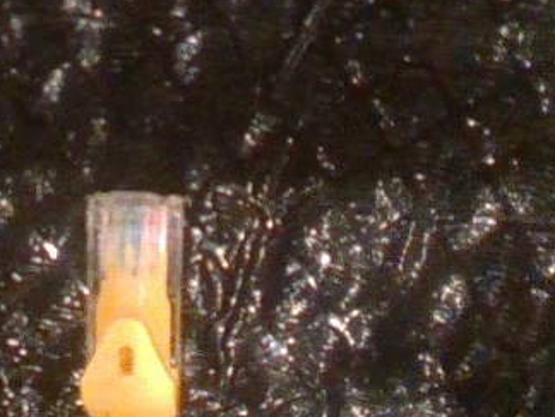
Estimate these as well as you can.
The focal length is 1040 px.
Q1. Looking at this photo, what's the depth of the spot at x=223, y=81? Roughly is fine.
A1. 12cm

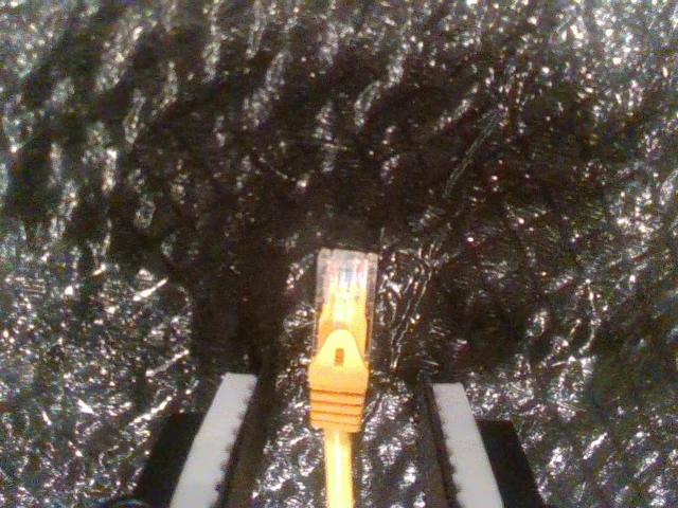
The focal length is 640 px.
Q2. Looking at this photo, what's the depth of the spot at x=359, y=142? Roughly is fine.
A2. 12cm

